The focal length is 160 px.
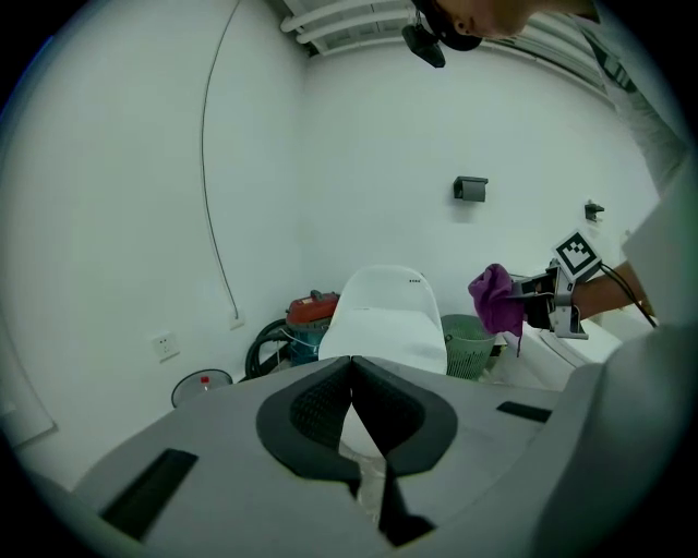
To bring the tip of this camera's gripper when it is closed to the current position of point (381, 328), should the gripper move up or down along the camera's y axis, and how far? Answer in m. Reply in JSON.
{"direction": "down", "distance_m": 0.119}

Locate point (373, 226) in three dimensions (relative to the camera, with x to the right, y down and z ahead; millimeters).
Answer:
(160, -325, 1010)

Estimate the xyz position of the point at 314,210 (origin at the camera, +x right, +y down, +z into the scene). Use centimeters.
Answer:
(-23.9, -47.2, 110.6)

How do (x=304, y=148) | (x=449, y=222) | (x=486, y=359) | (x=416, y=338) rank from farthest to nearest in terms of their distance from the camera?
(x=304, y=148), (x=449, y=222), (x=486, y=359), (x=416, y=338)

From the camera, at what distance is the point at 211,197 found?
52.2cm

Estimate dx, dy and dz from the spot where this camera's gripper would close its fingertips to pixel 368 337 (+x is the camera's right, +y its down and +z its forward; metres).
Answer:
(0.054, 0.136, 0.385)

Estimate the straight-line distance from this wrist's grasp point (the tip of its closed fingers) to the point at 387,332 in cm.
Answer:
43.3

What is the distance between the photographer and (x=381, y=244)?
101.7 centimetres

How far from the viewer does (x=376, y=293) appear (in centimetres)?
71.4

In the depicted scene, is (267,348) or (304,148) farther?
(304,148)

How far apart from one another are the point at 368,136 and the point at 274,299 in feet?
4.04

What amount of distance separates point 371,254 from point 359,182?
1.582ft

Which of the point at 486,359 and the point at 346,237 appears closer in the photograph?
the point at 486,359

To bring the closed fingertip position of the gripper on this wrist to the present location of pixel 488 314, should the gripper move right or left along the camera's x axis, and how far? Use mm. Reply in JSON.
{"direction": "right", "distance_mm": 266}

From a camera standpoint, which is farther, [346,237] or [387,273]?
[346,237]

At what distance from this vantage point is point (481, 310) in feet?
0.89

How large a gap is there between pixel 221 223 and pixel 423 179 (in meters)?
1.11

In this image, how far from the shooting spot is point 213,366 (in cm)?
55.9

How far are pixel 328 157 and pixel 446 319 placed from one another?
1350 mm

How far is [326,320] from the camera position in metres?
0.81

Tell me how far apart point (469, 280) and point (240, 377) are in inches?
55.53

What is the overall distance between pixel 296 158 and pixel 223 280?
0.98m

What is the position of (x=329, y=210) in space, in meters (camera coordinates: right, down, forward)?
(-0.126, -0.455, 1.075)

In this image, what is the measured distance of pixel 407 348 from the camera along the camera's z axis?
0.44 metres

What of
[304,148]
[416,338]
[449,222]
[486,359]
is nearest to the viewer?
[416,338]

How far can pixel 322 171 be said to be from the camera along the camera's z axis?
1.04 metres

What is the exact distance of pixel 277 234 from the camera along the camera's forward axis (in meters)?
0.94
